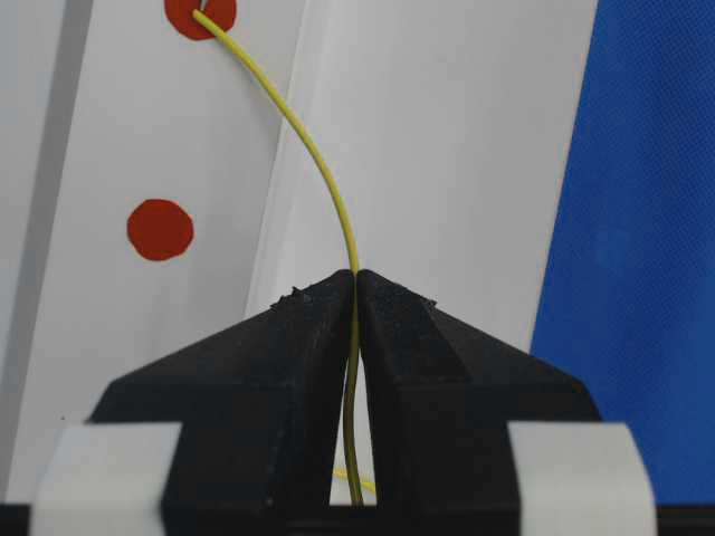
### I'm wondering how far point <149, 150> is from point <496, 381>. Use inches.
5.1in

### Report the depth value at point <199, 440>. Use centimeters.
6.8cm

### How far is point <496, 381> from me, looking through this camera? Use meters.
0.078m

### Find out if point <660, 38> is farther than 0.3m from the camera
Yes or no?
No

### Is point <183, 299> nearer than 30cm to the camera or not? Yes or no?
Yes

